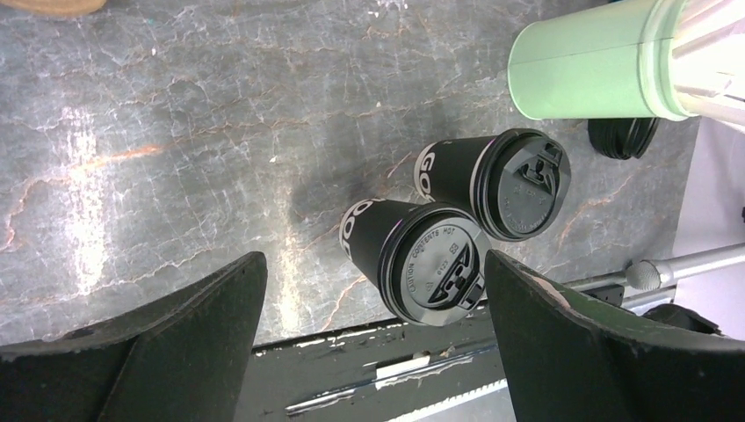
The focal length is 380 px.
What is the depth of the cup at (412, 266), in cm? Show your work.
Actual size ≈ 8.0 cm
Opposite edges: (409, 322), (416, 204)
Size in pixels = √((416 - 409)² + (322 - 204)²) = 118 px
Distance = focal length · actual size / size in pixels = 380 · 8.0 / 118 = 25.8 cm
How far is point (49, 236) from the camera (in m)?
0.244
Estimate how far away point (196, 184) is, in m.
0.281
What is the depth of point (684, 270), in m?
0.596
